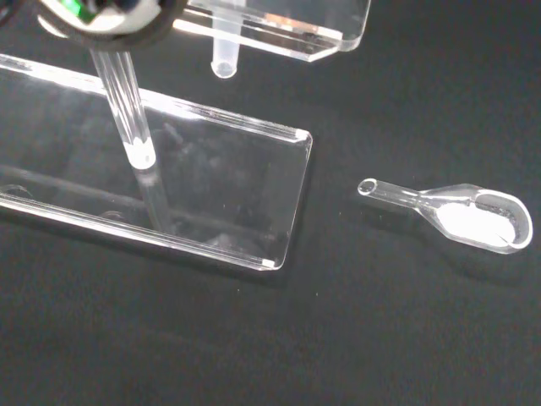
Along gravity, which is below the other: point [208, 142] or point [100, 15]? Point [208, 142]
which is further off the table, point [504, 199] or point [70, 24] Point [70, 24]
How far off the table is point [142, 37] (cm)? 16.4 centimeters
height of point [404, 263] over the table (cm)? 0.0 centimeters
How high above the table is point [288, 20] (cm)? 17.9 centimeters
